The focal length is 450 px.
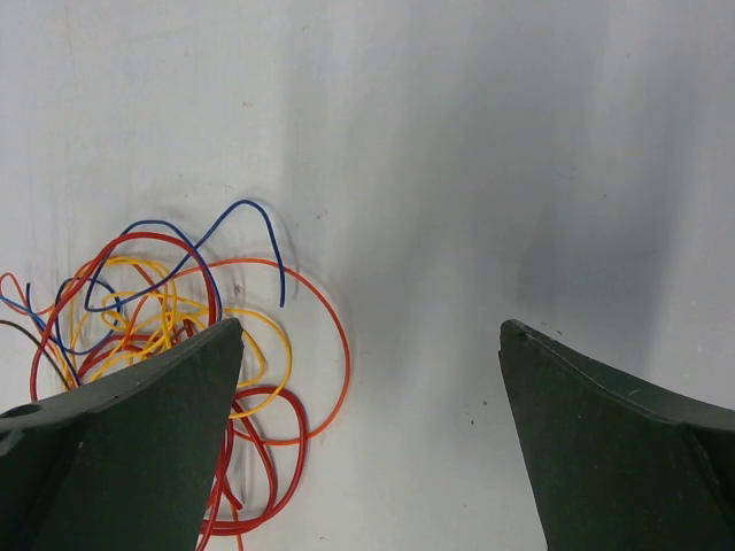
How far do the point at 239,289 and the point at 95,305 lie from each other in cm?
11.9

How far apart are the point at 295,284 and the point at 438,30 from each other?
4.62 inches

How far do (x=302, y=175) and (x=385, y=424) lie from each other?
0.11 meters

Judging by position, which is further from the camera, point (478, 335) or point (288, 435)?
point (288, 435)

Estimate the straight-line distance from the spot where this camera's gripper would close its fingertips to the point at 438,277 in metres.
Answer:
0.04

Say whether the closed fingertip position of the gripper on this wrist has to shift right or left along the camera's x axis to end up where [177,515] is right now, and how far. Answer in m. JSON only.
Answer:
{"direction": "left", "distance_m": 0.043}

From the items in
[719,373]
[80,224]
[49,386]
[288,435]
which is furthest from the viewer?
[49,386]

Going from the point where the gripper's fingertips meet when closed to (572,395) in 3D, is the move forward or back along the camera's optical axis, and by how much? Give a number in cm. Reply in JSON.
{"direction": "back", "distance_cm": 5.5}

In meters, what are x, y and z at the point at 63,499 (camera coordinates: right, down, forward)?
(-0.045, 0.032, 0.065)

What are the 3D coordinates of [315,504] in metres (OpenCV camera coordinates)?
(-0.027, 0.107, 0.210)

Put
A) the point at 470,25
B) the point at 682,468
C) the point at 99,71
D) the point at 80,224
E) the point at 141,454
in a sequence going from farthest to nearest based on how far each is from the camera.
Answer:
the point at 80,224
the point at 99,71
the point at 470,25
the point at 141,454
the point at 682,468

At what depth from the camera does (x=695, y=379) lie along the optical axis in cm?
13.7

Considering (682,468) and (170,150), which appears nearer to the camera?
(682,468)

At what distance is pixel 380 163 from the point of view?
0.587 ft

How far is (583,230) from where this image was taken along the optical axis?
0.484 feet

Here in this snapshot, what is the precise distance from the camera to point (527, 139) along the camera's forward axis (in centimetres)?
15.3

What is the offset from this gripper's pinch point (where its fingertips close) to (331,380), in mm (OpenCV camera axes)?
(-17, 28, 50)

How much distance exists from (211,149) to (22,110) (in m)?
0.17

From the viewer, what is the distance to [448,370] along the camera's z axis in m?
0.17

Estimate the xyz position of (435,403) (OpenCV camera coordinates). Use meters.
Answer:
(0.025, 0.049, 0.177)

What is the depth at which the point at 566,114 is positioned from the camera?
0.481ft

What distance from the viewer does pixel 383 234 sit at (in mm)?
181

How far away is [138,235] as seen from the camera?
23.4cm

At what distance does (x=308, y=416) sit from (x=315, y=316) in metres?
0.05

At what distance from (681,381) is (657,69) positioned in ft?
0.32

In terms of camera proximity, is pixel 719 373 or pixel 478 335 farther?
pixel 478 335

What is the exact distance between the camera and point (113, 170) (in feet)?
0.84
